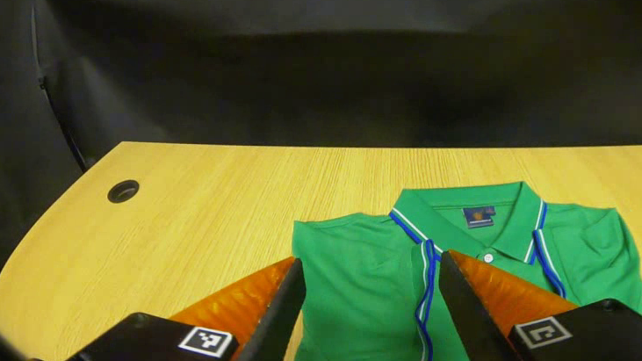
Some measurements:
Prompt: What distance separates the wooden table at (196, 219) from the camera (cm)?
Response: about 28.3 centimetres

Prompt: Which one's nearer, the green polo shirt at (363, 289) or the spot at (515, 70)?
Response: the green polo shirt at (363, 289)

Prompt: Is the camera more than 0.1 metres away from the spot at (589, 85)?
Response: yep

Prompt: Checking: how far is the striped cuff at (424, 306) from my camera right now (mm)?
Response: about 170 millimetres

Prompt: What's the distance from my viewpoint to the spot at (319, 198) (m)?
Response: about 0.295 metres

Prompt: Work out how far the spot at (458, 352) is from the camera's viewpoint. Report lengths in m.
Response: about 0.137 metres

